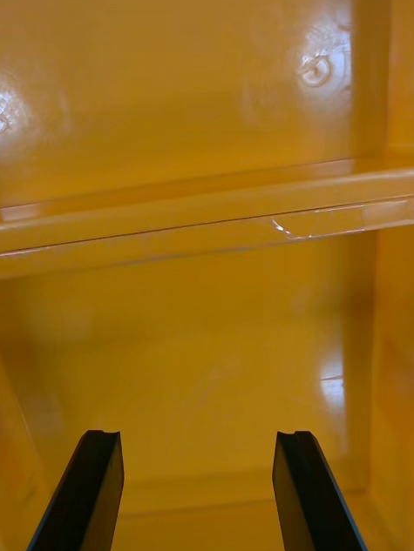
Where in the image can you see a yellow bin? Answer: x=208, y=102
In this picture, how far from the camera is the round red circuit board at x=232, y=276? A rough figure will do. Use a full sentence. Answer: I'd need a view that shows the round red circuit board, and this one doesn't.
